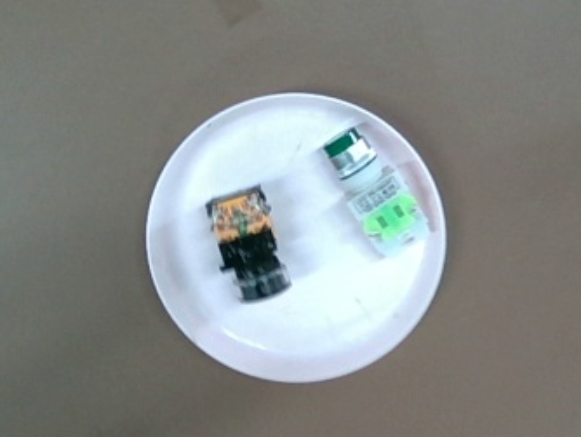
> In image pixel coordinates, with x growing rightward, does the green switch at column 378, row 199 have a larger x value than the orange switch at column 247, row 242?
yes
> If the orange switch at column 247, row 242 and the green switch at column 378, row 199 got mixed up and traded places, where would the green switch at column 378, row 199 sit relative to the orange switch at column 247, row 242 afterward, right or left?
left
